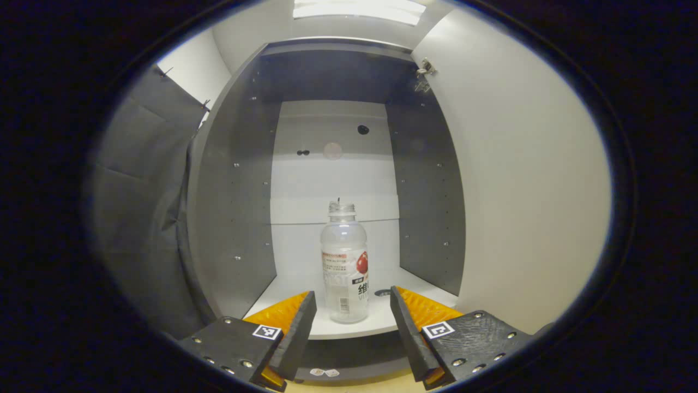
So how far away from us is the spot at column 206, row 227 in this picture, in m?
Roughly 0.161 m.
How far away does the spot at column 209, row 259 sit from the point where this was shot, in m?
About 0.152 m.
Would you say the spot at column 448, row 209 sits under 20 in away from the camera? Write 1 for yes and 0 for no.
1
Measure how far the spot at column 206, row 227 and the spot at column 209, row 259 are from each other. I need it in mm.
46 mm or so.
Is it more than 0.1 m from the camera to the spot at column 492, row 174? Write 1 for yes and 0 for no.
1
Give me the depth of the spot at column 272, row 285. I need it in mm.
Estimated at 368 mm.
